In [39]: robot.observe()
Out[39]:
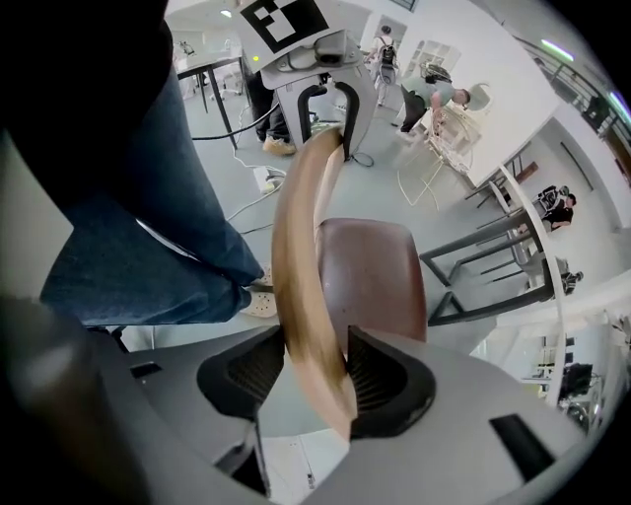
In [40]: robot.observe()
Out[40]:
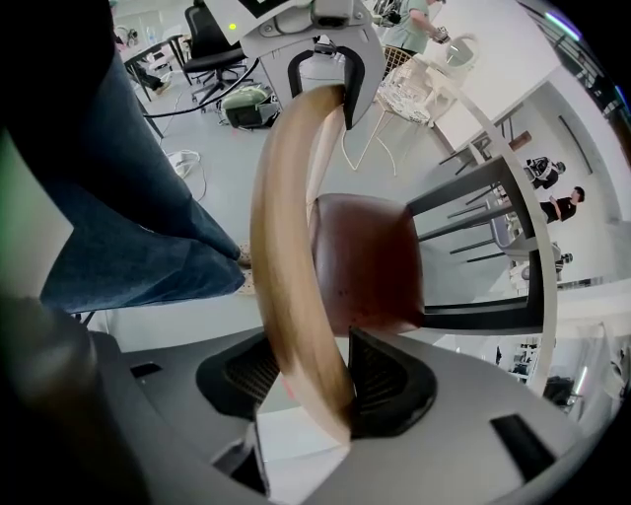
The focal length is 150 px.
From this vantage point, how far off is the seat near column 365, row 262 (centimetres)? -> 34.0 centimeters.
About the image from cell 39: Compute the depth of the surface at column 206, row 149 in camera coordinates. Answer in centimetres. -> 100.8 centimeters.
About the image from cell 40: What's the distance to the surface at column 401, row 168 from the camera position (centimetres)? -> 104.9 centimeters.
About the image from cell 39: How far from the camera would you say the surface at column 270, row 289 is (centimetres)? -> 74.3 centimeters.
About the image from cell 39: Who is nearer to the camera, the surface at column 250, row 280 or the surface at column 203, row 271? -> The surface at column 203, row 271.
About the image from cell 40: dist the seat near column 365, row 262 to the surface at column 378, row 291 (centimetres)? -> 7.8 centimeters.
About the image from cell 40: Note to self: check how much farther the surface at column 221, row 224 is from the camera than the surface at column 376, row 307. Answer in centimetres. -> 39.6 centimeters.
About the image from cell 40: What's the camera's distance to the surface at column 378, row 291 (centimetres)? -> 33.1 centimeters.
